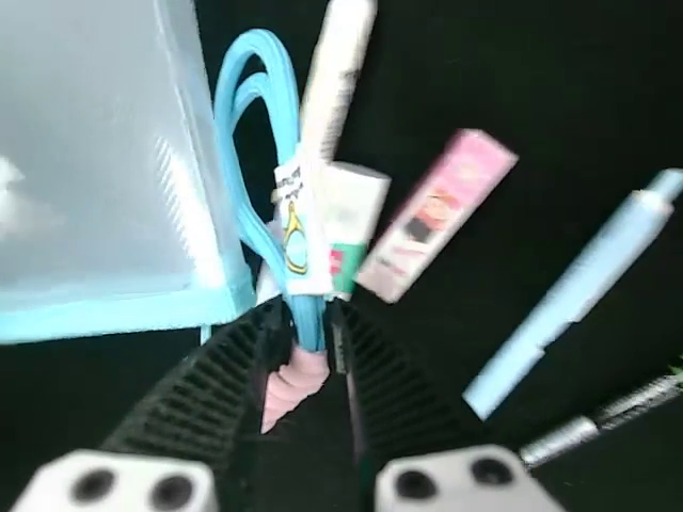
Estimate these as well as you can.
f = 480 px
Prompt: I'd like the distance from the camera to the point at [575, 207]. Use m.
Response: about 0.166 meters

Prompt: Distance between the marker at pixel [598, 420] and the light-blue pen at pixel [576, 300] please
Use m.
Response: about 0.053 meters

Prompt: Let me check the distance from the pink box at pixel [438, 213] to the point at [272, 301]. Use m.
Response: about 0.060 meters

Prompt: What's the depth to the white stick at pixel [338, 64]? Use m.
Response: about 0.152 meters

Prompt: Depth to the pink box at pixel [438, 213], please. Use m.
Response: about 0.154 meters

Prompt: Estimate how far from the lens the smaller white-and-green box at pixel [352, 229] is. Use m.
Response: about 0.157 meters

